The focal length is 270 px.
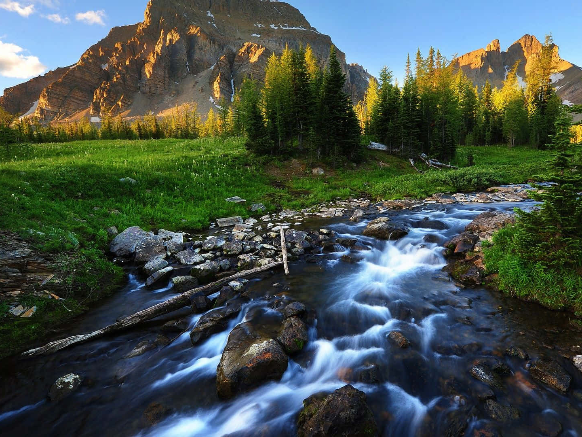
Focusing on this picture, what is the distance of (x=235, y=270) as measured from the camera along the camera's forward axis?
1035 centimetres

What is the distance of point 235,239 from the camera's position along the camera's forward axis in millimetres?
12406

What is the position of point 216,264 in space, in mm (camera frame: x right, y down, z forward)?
(-2612, 1662, 10325)

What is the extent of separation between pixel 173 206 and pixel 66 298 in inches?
362

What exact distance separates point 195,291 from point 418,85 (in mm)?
54385

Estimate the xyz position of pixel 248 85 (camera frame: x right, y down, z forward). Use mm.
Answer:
(-6168, -20439, 43108)

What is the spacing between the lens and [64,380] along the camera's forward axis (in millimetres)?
5889

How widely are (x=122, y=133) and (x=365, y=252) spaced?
87.6 metres

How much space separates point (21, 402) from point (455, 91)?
2703 inches

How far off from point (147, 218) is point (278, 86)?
2727 centimetres

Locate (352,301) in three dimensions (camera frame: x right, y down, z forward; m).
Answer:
(1.94, 2.53, 8.22)

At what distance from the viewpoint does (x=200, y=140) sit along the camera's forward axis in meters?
48.1

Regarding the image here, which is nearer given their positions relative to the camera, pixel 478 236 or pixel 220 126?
pixel 478 236

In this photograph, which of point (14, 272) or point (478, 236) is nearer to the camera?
point (14, 272)

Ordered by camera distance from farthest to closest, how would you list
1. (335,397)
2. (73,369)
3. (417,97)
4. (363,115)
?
(363,115)
(417,97)
(73,369)
(335,397)

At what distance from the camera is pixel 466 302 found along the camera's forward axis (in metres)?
7.33

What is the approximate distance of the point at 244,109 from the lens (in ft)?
145

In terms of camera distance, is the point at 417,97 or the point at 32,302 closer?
the point at 32,302

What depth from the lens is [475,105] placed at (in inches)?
2447

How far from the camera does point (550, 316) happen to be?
6180 millimetres

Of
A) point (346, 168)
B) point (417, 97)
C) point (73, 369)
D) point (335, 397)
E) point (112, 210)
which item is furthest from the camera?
point (417, 97)

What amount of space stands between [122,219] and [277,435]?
12.8 m

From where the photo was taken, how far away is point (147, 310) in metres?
7.66
